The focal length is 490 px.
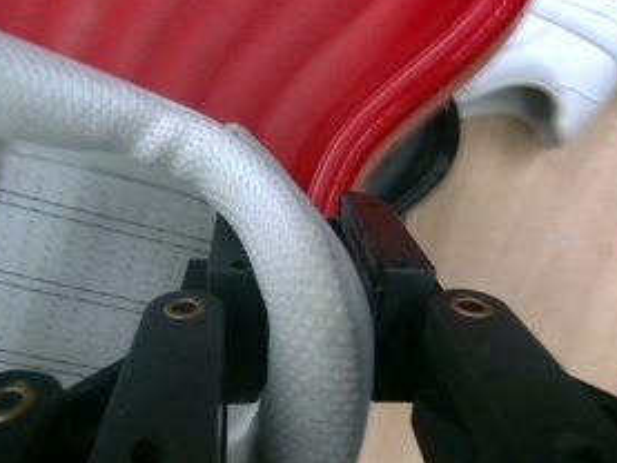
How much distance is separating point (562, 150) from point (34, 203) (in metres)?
0.436

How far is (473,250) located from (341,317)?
0.395 m

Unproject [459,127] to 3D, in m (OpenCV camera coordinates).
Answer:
(0.109, -0.075, 0.363)

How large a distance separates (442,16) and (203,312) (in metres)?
0.123

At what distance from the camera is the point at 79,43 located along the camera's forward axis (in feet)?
0.497

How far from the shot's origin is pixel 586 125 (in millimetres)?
441

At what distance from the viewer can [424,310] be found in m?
0.085

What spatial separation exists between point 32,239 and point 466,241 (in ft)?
1.275

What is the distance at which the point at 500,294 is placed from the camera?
44.0 cm

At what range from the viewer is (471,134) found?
0.456m

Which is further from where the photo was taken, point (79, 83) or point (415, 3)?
point (415, 3)

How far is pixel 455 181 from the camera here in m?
0.455

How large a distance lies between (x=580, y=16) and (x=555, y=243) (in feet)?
0.591

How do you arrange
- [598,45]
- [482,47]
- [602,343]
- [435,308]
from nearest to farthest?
1. [435,308]
2. [482,47]
3. [598,45]
4. [602,343]

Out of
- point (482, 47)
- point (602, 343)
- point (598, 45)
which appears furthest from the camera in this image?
point (602, 343)

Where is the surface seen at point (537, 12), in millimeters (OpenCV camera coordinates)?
(168, -162, 373)

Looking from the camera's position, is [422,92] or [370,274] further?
[422,92]

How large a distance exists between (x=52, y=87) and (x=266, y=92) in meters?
0.073

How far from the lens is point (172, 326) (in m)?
0.071

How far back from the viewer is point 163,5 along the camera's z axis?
152 mm

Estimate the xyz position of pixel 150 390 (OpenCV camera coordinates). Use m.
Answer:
(-0.020, 0.020, 0.058)

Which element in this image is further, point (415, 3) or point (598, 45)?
point (598, 45)

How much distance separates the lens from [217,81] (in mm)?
157
